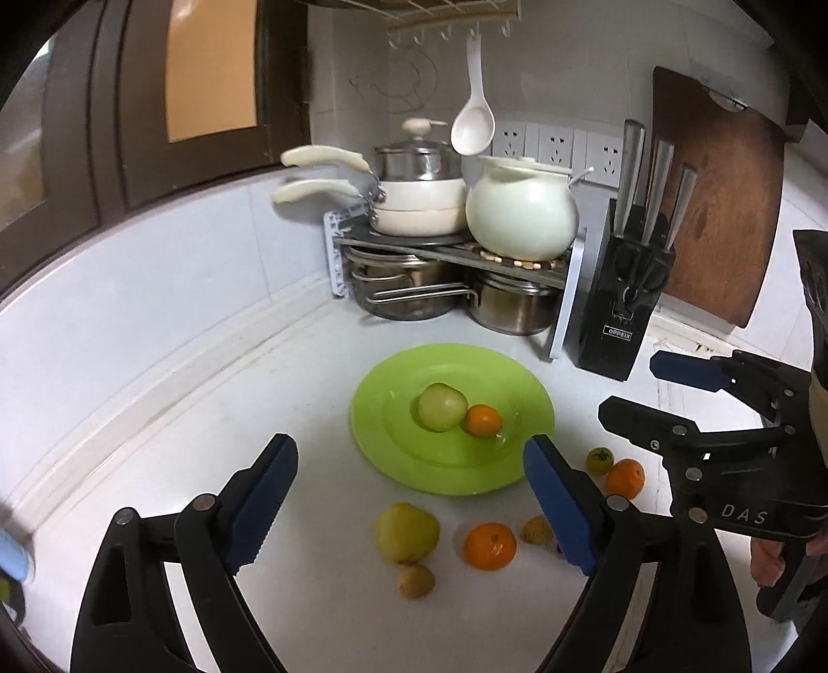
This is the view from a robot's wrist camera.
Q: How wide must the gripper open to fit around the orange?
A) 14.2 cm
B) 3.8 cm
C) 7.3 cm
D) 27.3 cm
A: B
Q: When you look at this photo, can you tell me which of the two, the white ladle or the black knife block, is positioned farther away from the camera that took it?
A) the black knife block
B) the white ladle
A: B
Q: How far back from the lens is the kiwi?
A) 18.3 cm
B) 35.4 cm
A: A
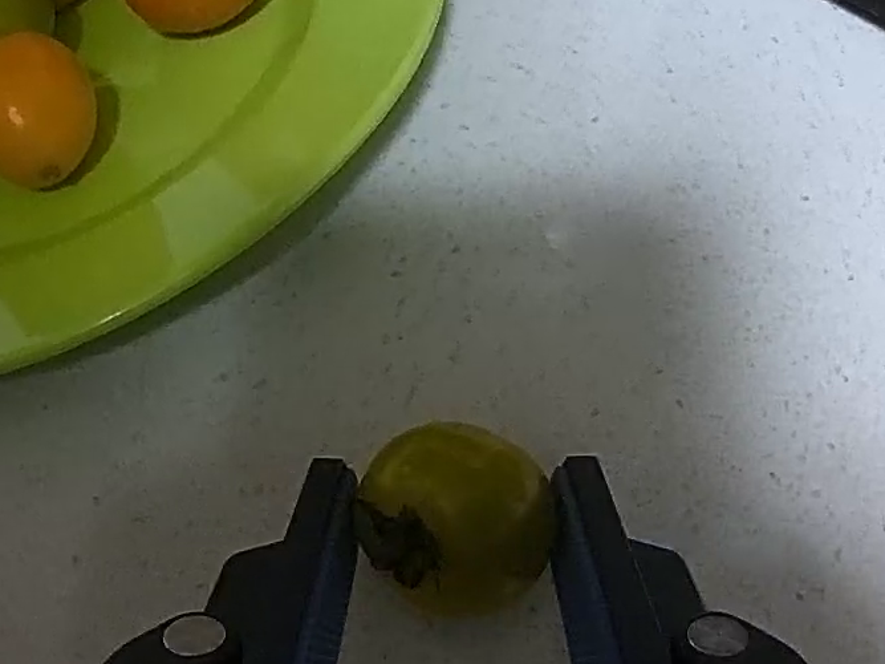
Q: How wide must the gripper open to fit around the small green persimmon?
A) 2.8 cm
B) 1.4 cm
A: A
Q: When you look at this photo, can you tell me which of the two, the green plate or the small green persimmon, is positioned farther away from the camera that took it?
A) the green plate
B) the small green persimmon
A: A
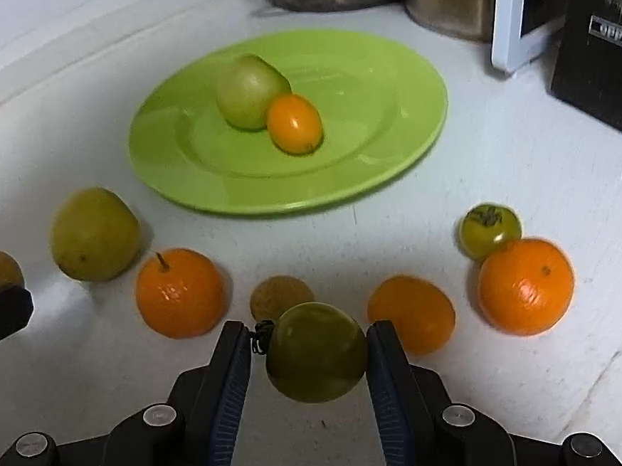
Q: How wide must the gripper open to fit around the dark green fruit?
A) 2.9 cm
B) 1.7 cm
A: A
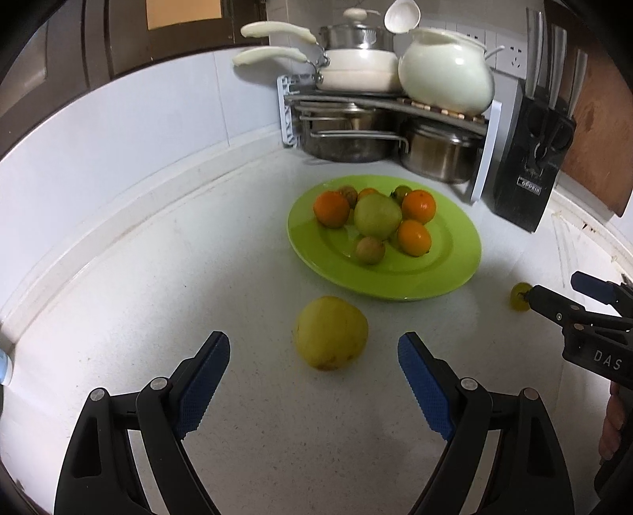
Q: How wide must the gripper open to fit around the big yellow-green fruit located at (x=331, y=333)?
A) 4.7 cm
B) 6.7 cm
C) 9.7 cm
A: A
